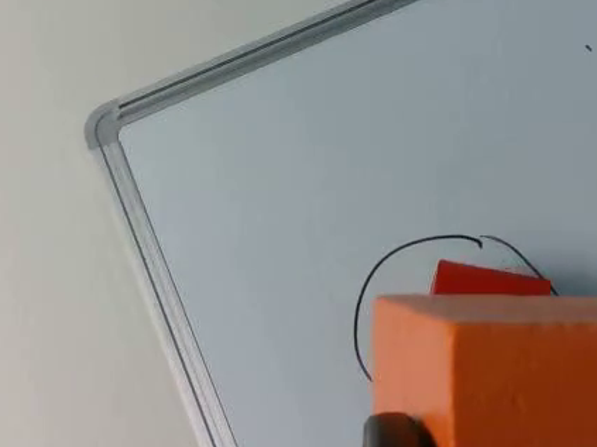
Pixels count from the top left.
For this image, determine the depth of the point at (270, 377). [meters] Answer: 0.432m.
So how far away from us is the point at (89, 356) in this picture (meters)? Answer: 0.447m.
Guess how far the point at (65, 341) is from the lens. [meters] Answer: 0.451m.
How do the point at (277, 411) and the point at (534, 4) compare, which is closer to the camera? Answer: The point at (277, 411).
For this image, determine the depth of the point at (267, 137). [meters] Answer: 0.478m.
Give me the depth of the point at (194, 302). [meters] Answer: 0.448m.
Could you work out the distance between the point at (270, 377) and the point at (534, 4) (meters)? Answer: 0.256m.
